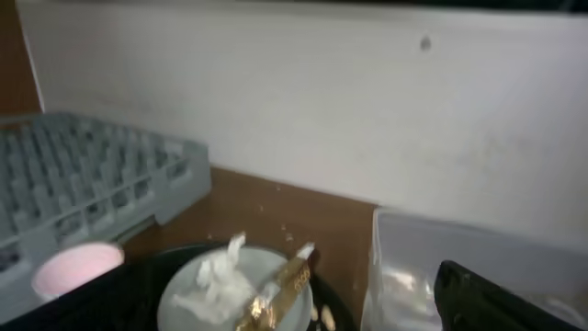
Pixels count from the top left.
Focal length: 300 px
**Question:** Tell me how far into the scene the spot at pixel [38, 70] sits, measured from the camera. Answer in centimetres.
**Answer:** Approx. 88.5 cm

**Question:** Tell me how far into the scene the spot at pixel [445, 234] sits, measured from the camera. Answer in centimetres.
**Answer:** Approx. 43.7 cm

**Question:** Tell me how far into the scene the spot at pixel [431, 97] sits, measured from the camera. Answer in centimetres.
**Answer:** Approx. 56.1 cm

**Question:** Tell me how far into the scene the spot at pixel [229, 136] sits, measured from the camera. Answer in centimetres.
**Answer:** Approx. 74.3 cm

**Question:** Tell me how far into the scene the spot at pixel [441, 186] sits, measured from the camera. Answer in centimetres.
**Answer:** Approx. 61.6 cm

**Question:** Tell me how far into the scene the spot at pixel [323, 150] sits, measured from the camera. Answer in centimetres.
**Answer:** Approx. 67.3 cm

